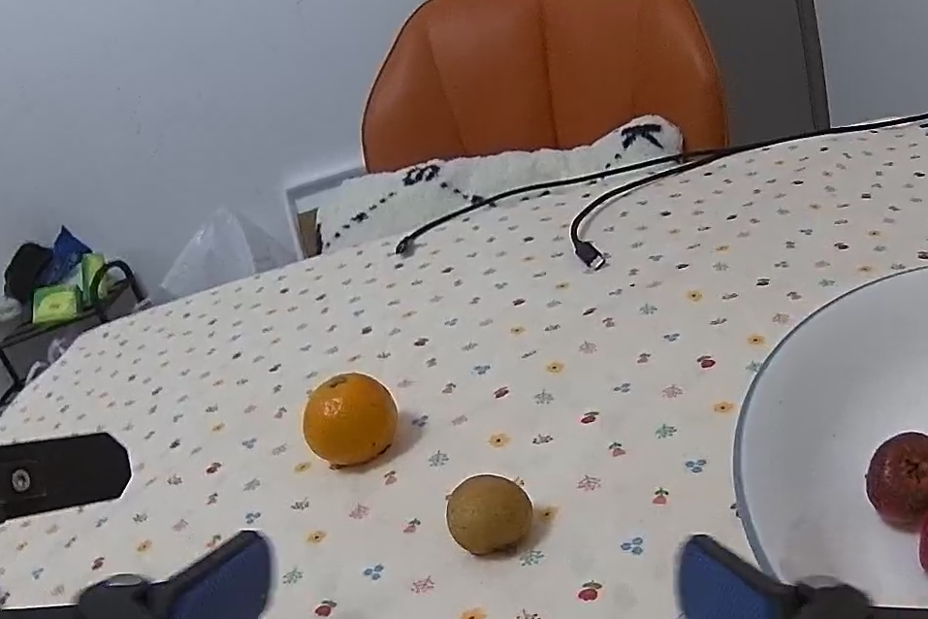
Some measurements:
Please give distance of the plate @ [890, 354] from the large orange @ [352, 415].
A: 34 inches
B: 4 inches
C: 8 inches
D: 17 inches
C
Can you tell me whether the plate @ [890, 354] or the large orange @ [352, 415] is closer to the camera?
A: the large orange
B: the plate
B
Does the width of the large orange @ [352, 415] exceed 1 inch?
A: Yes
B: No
A
